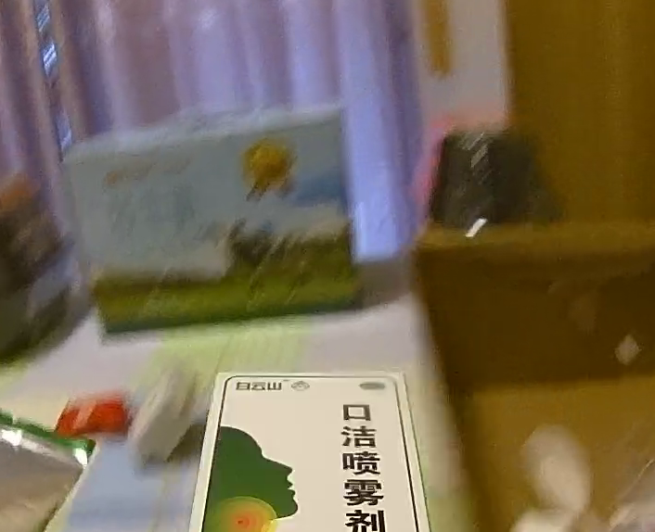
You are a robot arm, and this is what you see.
Question: Is the point at (9, 188) nearer to the camera than the point at (417, 19), or the other way round?
Answer: the point at (9, 188)

Question: Identify whichever of the point at (530, 28) and the point at (366, 452) lies farther from the camera.
Answer: the point at (530, 28)

Question: Can you tell how far the point at (639, 484) is from the camera?
Answer: 39.6 centimeters

Question: Guess how far the point at (134, 260) is from the lens.
Answer: 67.2 centimeters

Question: Work out how far the point at (212, 347) is from the camera's viewpoint.
Answer: 66.2 centimeters

Question: Estimate, in the real 3D scene, the distance from the point at (366, 452) to the point at (639, 484).
Answer: 32.4 centimeters

